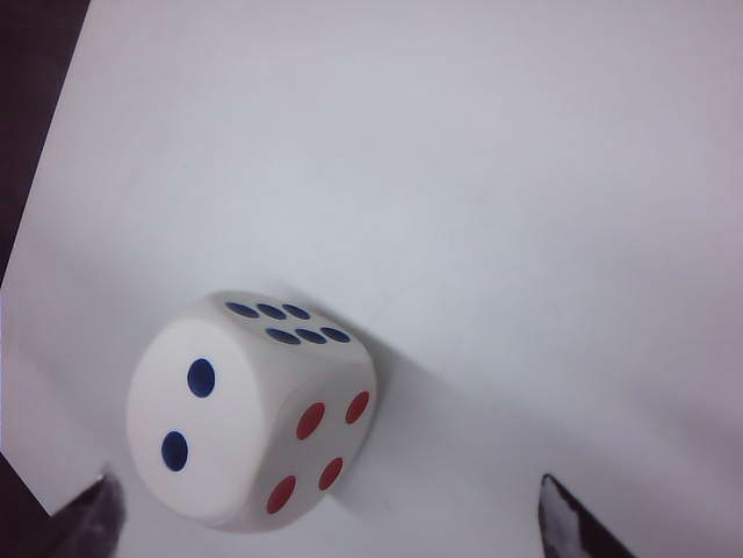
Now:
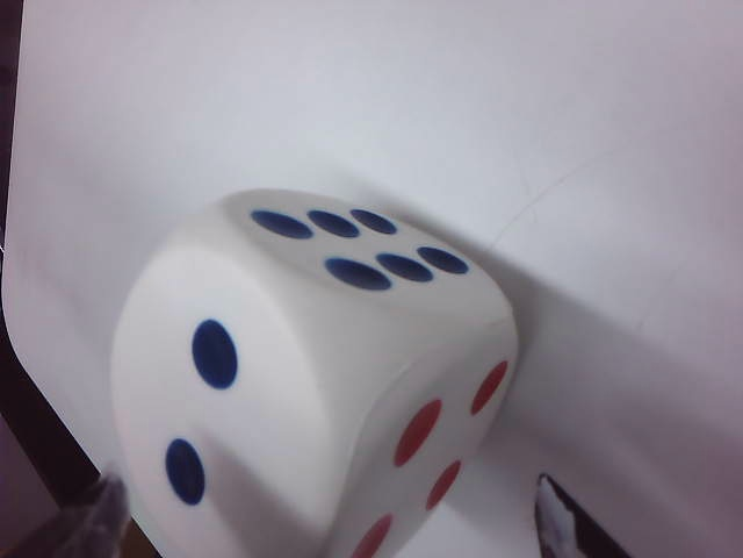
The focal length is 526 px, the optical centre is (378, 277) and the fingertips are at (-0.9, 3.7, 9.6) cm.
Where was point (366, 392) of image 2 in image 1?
[283, 391]
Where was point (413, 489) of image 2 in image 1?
[309, 465]
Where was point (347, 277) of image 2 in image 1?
[277, 337]
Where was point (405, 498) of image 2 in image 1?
[304, 467]
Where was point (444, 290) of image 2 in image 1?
[331, 347]
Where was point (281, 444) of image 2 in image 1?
[236, 422]
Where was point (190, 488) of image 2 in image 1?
[177, 460]
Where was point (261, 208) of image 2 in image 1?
[231, 301]
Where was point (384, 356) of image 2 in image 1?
[294, 374]
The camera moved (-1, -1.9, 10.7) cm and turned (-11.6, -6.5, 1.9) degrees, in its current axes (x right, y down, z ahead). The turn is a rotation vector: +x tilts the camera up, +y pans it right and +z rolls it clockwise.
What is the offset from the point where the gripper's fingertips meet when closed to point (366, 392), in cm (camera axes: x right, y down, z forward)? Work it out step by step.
Same point in image 1: (283, 391)
Lens distortion: small
With the camera's turn undone = (283, 391) rotated by (11.6, 6.5, -1.9) degrees = (347, 284)
Parallax in y = 284 - 392 = -108 px
Pixels from centre = 284 - 277 = 7 px
Depth = (focal length * move down - pixels from centre * move ahead) / parallax = (526 * (-1.9) - 7 * 10.7) / (-108) = (-999.4 - 74.9) / (-108) = -1074.3 / (-108) = 9.9 cm
Right of the camera = (x - centre x) * depth / focal length = (366 - 378) * 9.9 / 526 = -0.2 cm
Down from the camera = (y - centre y) * depth / focal length = (392 - 277) * 9.9 / 526 = 2.2 cm
Offset = (right, down, depth) - fingertips = (-0.2, 2.2, 9.9) - (-0.9, 3.7, 9.6) = (0.7, -1.5, 0.3) cm
Between the fingers? maybe
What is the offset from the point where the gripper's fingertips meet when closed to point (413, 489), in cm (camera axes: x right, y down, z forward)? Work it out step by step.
Same point in image 1: (309, 465)
Lens distortion: small
With the camera's turn undone = (309, 465) rotated by (11.6, 6.5, -1.9) degrees = (375, 352)
Parallax in y = 352 - 489 = -137 px
Pixels from centre = 352 - 277 = 75 px
Depth = (focal length * move down - pixels from centre * move ahead) / parallax = (526 * (-1.9) - 75 * 10.7) / (-137) = (-999.4 - 802.5) / (-137) = -1801.9 / (-137) = 13.2 cm
Right of the camera = (x - centre x) * depth / focal length = (413 - 378) * 13.2 / 526 = 0.9 cm
Down from the camera = (y - centre y) * depth / focal length = (489 - 277) * 13.2 / 526 = 5.3 cm
Offset = (right, down, depth) - fingertips = (0.9, 5.3, 13.2) - (-0.9, 3.7, 9.6) = (1.8, 1.6, 3.6) cm
Between the fingers? no
